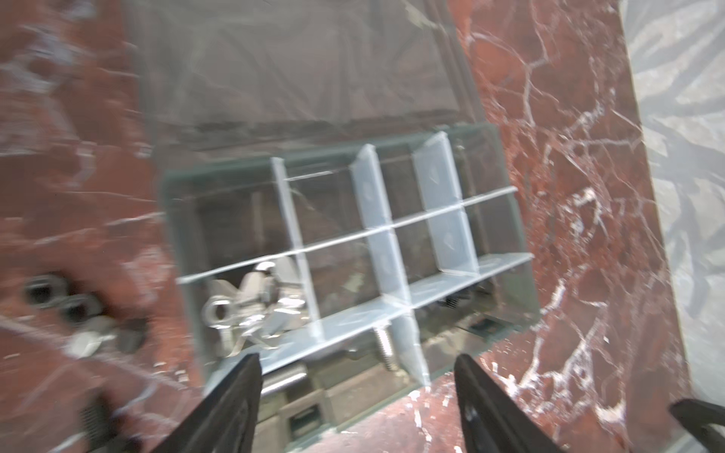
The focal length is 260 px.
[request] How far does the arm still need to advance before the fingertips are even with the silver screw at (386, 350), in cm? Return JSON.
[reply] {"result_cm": 9.9}
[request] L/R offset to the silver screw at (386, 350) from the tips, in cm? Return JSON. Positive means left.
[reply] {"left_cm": -2.5}
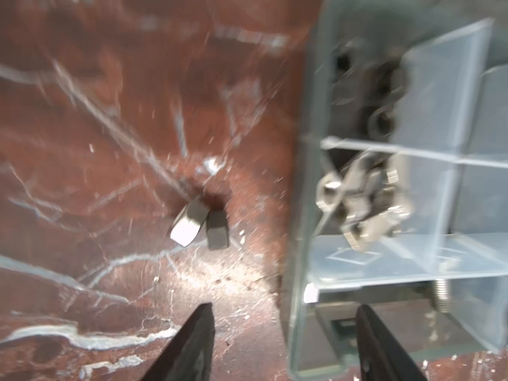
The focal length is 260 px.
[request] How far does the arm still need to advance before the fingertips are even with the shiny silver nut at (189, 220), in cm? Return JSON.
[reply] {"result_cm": 5.5}
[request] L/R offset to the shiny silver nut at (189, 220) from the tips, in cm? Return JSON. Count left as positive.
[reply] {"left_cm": 5.3}
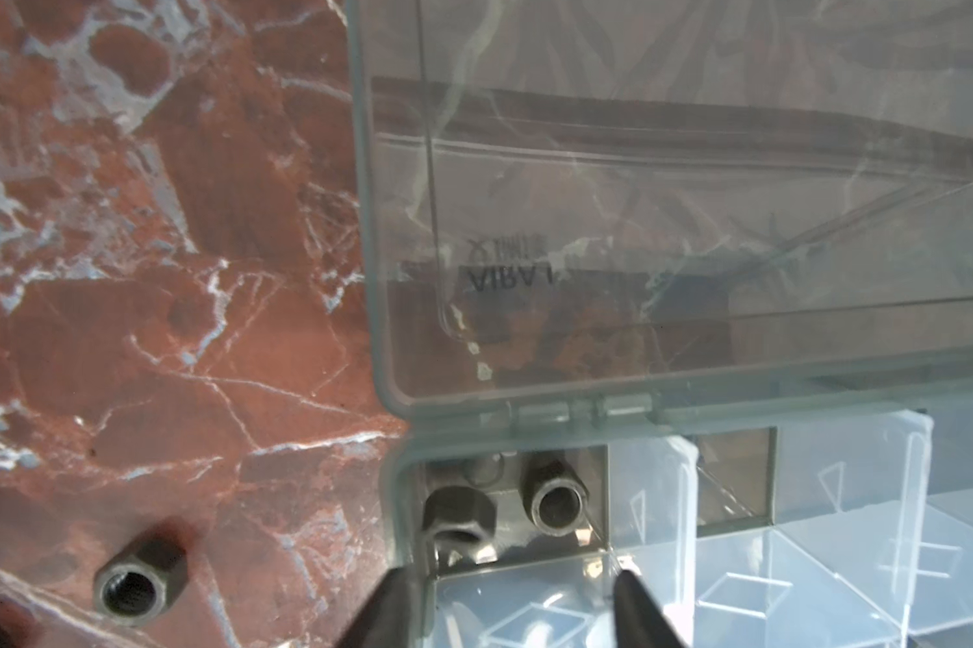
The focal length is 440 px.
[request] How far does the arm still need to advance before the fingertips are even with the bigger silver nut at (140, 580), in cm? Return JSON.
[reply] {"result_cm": 3.6}
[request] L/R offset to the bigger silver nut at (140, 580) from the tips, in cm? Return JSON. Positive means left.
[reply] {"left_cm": 12.2}
